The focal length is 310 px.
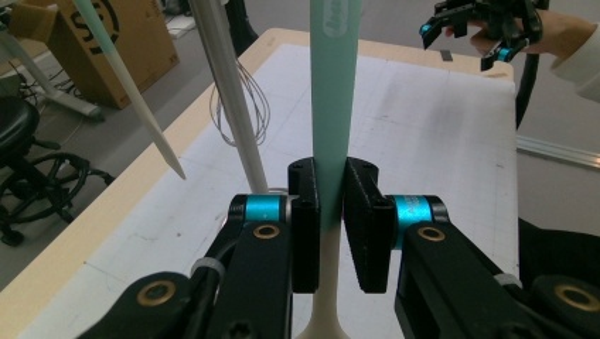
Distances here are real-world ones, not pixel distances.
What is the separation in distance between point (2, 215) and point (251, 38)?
1211mm

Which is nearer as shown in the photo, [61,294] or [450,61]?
[61,294]

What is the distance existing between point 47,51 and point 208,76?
1.26 meters

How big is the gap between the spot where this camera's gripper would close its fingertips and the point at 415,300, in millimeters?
54

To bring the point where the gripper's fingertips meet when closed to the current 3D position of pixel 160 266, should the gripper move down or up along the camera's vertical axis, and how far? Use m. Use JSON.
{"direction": "down", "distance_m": 0.116}

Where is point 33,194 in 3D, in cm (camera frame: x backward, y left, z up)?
(-115.7, 101.4, -9.4)

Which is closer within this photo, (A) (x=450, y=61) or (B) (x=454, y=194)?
(B) (x=454, y=194)

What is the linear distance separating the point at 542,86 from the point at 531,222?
0.84 metres

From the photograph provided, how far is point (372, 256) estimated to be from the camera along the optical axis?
0.252ft

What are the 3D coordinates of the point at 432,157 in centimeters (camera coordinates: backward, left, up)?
(-47.8, -20.6, 1.9)

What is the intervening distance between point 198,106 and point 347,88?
1.893 ft

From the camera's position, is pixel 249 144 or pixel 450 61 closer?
pixel 249 144

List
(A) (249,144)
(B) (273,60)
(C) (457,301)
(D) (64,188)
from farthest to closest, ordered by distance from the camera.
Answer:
1. (D) (64,188)
2. (B) (273,60)
3. (A) (249,144)
4. (C) (457,301)

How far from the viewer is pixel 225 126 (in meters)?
0.55

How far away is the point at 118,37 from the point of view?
4.890 feet

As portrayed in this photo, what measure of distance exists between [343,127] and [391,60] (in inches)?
26.25

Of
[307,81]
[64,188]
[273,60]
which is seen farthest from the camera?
[64,188]

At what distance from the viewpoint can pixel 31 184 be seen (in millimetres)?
1132

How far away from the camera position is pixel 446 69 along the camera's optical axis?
25.35 inches

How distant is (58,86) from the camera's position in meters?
1.79

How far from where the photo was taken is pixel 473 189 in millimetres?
433

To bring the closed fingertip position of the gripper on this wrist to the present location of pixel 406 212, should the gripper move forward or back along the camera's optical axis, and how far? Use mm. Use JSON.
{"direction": "back", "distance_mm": 39}

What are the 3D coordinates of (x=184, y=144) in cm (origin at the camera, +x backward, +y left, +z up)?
(-53.4, 20.1, 4.3)

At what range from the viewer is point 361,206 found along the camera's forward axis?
0.08 m

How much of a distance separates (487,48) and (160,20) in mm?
1741

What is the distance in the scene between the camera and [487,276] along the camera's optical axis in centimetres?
5.4

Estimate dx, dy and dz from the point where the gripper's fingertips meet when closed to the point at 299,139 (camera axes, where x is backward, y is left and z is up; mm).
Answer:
(-408, 11, 59)
